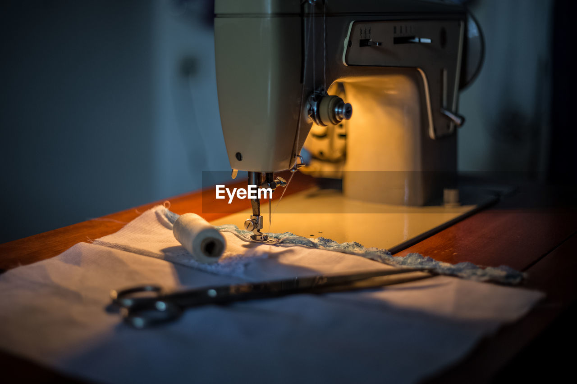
Operator: What's the camera depth reading for the scissors?
Robot: 48.4 centimeters
Operator: Compute the norm of the vector from the scissor handle @ x=151, y=313 to the scissors @ x=177, y=303.
Robot: 1.7 centimeters
Operator: Is the machine control panel out past 42 centimeters from the camera?
Robot: yes
Operator: From where the camera stands, is the white thread spool @ x=199, y=238 or the scissor handle @ x=151, y=313 closer?
Robot: the scissor handle
Operator: What's the depth of the spot at pixel x=368, y=142 in this frame?
Robot: 79.7 centimeters
Operator: Does the spot at pixel x=377, y=146 lie beyond 50 centimeters of the camera?
Robot: yes
Operator: What distance is there between the machine control panel @ x=415, y=54 and the white thread spool @ x=199, y=238?
Robot: 29.9 centimeters
